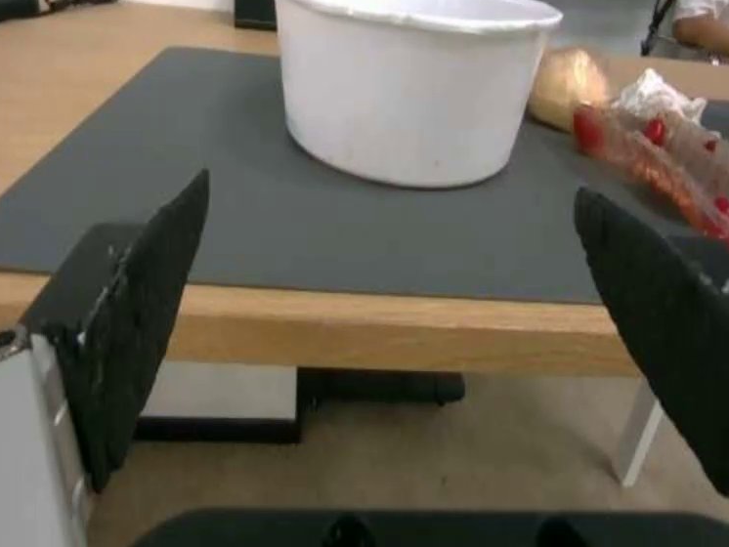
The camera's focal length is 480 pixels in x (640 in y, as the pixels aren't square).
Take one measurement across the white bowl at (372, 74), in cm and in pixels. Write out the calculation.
True size ≈ 18.1 cm
Edges: (280, 61), (526, 98)
Apparent size = √((526 - 280)² + (98 - 61)²) = 249 px
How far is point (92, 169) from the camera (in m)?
0.319
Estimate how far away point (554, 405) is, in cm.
135.5
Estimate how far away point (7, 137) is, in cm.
35.0
